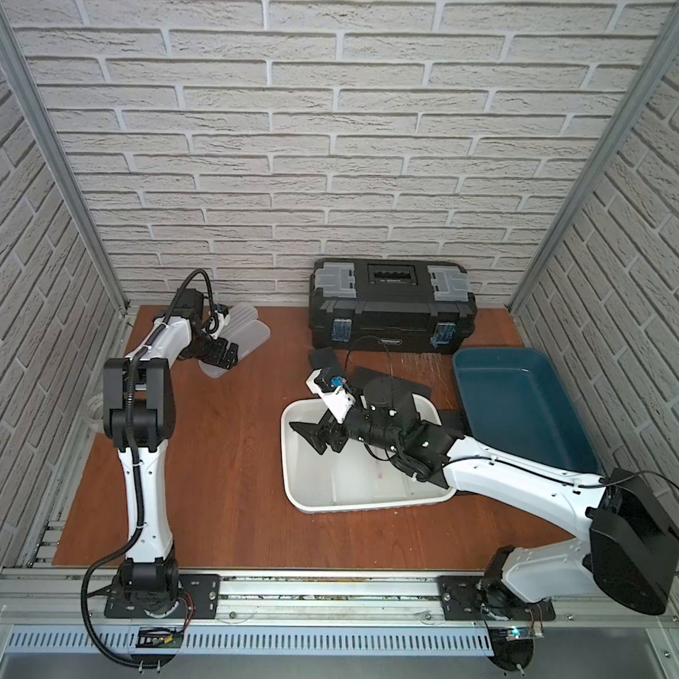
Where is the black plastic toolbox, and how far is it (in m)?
(366, 304), 0.996 m
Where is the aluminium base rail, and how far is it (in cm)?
(255, 614), 74.4 cm
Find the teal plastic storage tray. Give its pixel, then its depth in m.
(522, 407), 1.050 m
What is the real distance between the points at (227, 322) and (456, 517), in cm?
67.3
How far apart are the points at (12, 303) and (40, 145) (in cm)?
35.1
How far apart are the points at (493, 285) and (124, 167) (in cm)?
104.6
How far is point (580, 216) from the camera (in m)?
0.99
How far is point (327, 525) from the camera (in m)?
0.84
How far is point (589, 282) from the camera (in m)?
0.96
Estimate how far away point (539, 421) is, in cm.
99.9
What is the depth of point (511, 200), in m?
1.01
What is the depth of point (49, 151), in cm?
88.2
